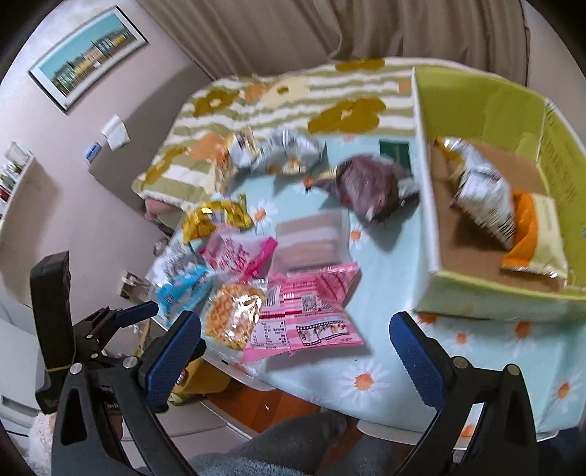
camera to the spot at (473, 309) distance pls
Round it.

approx. 14 cm

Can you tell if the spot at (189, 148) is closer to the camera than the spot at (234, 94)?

yes

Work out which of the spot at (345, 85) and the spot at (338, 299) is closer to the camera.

the spot at (338, 299)

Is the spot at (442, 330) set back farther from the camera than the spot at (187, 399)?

no

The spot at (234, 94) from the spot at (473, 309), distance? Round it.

approx. 144 cm

